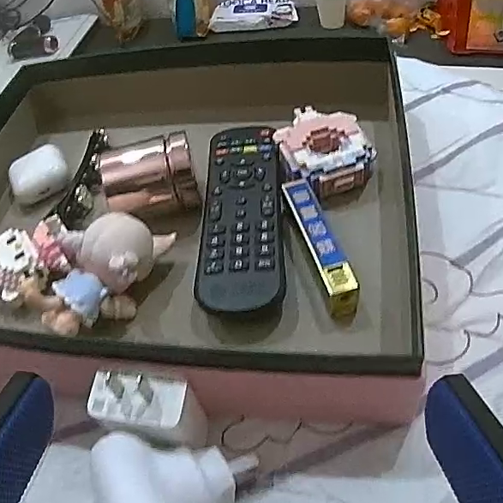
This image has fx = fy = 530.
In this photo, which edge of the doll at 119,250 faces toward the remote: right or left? Right.
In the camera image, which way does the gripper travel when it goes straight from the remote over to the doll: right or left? Left.
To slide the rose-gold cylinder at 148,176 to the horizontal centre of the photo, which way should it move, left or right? Right.
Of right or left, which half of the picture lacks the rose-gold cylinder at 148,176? Right.
